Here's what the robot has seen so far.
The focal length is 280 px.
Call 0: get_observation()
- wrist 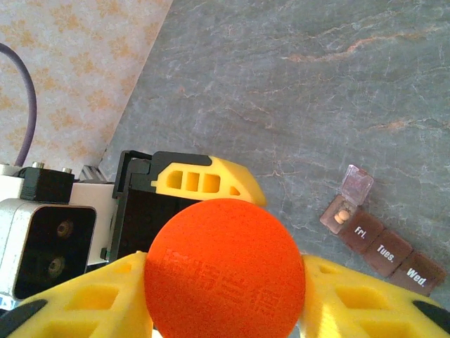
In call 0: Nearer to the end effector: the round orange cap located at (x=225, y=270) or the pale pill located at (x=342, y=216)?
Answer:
the round orange cap
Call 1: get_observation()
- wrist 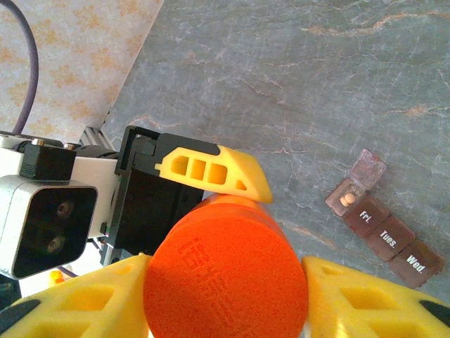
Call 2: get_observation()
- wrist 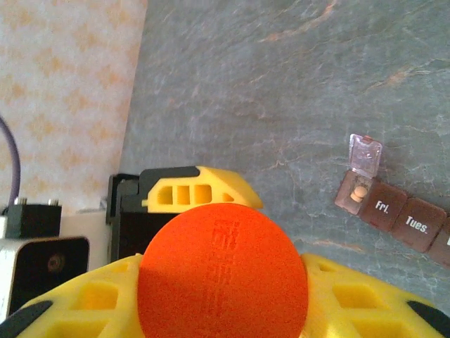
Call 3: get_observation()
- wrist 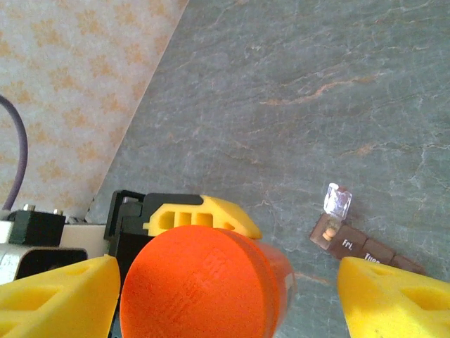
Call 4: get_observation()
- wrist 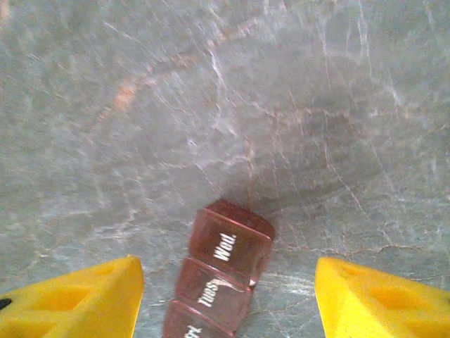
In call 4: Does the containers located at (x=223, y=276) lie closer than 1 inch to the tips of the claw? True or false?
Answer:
false
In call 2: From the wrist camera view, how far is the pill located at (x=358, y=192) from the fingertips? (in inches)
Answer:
8.0 inches
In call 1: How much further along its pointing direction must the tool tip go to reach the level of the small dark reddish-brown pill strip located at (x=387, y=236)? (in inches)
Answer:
5.4 inches
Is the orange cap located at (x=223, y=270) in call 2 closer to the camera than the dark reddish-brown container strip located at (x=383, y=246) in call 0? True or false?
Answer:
true
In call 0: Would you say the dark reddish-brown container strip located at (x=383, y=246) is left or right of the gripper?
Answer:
right
